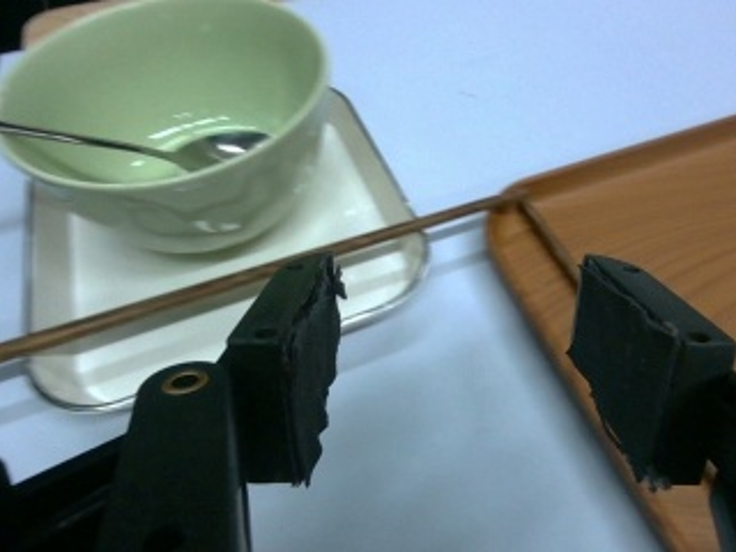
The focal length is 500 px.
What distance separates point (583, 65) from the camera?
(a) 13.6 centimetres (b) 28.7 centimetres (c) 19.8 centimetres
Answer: (b)
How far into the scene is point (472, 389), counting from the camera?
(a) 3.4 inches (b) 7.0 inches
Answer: (b)
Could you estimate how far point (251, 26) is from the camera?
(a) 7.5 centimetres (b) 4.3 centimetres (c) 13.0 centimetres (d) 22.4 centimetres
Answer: (d)
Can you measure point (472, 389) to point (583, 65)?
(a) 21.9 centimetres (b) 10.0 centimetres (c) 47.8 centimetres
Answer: (a)
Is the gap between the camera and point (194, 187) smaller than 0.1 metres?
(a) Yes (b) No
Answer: (b)
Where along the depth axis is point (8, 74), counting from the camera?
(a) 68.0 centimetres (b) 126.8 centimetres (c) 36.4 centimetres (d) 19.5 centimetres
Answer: (d)
